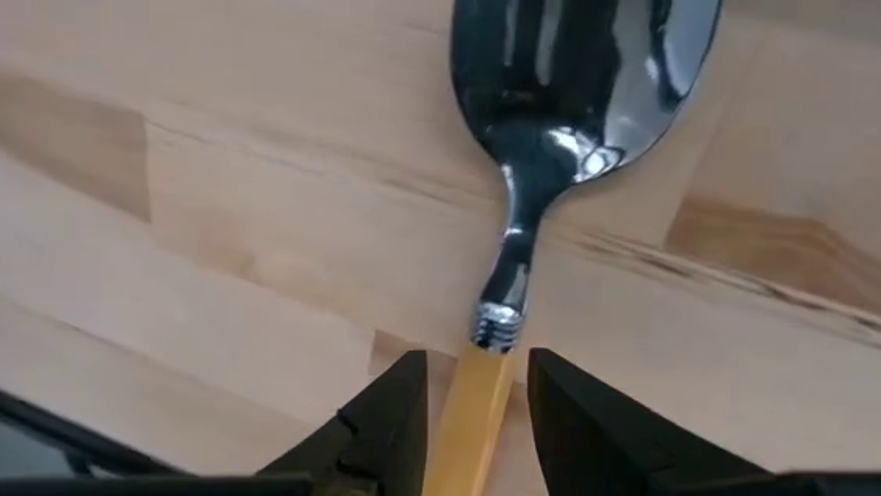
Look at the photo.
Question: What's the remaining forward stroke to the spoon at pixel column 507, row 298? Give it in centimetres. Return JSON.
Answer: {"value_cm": 1.0}

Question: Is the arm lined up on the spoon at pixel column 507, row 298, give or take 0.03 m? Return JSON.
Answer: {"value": true}

